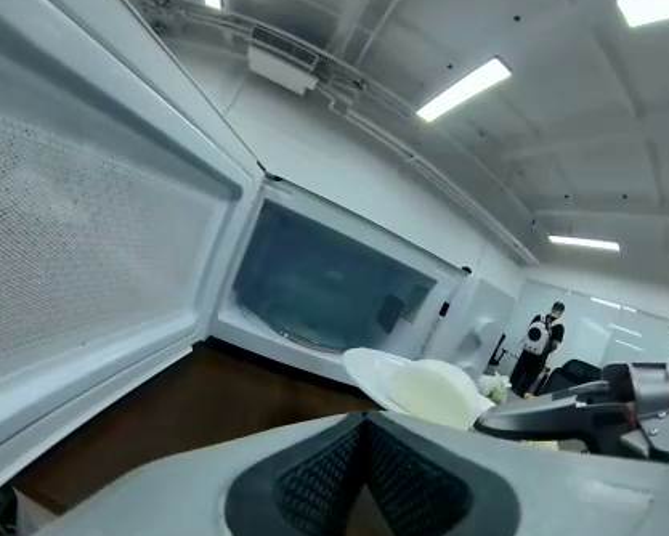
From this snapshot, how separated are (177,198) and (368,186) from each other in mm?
3603

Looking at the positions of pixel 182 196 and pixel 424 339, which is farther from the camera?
pixel 424 339

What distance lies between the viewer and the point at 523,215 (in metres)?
3.762

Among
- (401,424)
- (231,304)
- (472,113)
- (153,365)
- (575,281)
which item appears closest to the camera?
(401,424)

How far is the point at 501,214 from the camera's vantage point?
3.699 metres

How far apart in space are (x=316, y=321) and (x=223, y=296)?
6.07 inches

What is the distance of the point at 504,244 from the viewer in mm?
4147

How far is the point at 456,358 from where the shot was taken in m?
0.330

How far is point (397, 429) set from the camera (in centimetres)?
8.2

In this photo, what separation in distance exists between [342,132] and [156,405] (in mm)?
3848

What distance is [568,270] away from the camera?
3.527 meters

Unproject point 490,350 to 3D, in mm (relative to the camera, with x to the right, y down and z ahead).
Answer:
(257, 135, 337)

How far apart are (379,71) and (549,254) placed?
15.742 ft

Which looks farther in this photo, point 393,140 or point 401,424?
point 393,140

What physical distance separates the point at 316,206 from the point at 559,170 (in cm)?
450.5

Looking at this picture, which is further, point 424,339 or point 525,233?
point 525,233

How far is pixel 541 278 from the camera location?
403.3 centimetres

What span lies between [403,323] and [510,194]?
4.375 metres

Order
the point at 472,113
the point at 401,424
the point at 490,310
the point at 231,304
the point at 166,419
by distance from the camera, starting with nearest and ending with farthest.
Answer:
the point at 401,424, the point at 166,419, the point at 490,310, the point at 231,304, the point at 472,113

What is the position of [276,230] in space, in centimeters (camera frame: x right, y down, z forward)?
(-8.9, -5.8, 37.3)

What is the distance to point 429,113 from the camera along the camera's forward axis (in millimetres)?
2363

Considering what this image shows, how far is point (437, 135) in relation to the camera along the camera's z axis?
3.327m

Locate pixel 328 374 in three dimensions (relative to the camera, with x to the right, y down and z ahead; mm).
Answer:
(-12, 161, 345)
